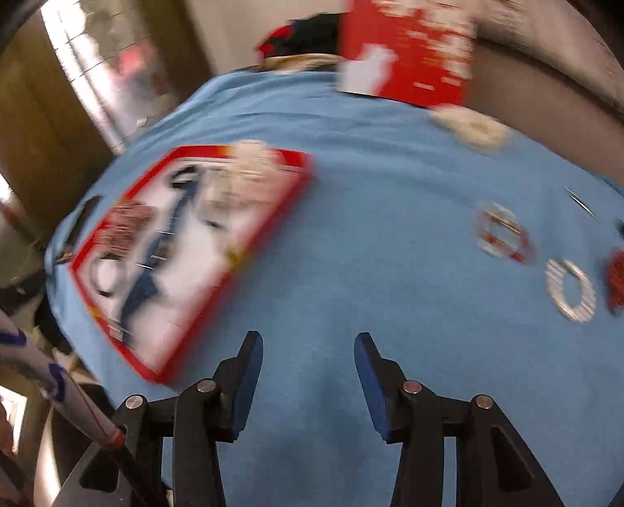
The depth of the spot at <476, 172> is 0.248 m.
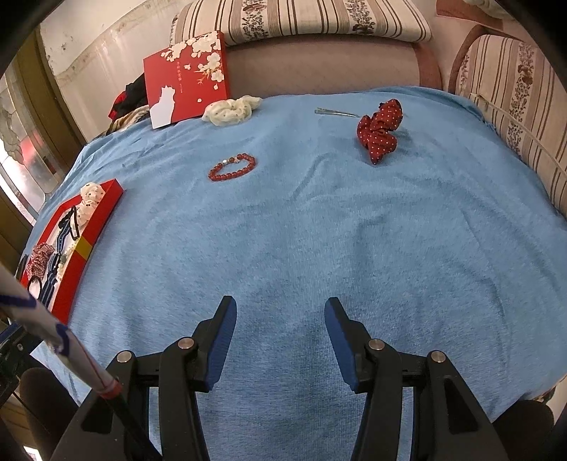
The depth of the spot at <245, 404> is 0.116 m.
